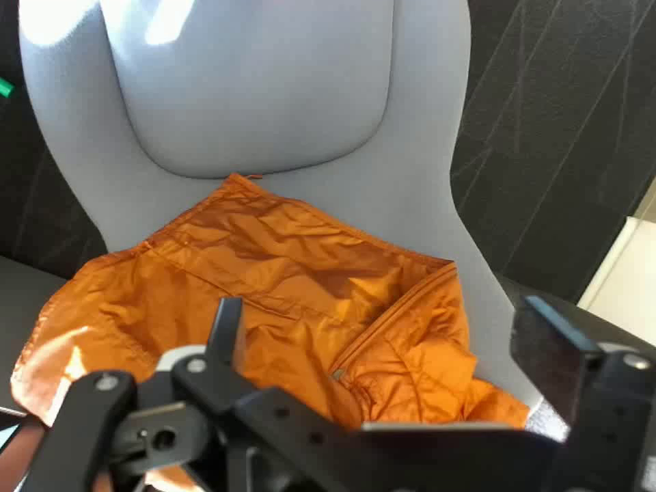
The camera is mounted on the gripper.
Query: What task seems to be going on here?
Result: The gripper seems to be about to pick up an orange garment from a grey seat, or to have just put it down there.
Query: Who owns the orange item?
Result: The photo can't show who owns it.
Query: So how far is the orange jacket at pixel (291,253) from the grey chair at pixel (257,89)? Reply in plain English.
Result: Taking depth into account, the orange jacket at pixel (291,253) and the grey chair at pixel (257,89) are 25.5 centimetres apart.
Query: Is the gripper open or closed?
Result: It's open.
